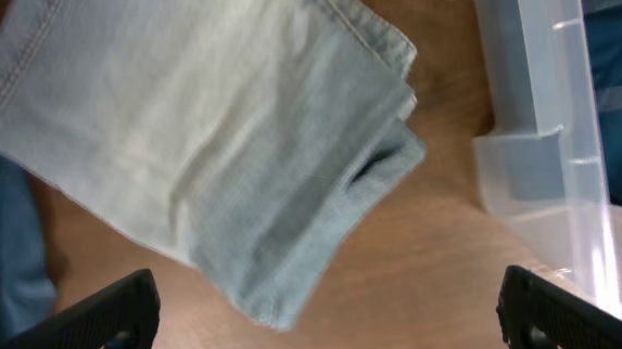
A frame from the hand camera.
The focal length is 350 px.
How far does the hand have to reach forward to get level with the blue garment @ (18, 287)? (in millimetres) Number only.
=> 112
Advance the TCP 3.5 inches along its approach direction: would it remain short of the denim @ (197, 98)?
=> yep
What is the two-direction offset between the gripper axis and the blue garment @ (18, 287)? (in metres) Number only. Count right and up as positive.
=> (-0.22, -0.12)
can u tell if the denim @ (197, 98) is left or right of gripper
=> left
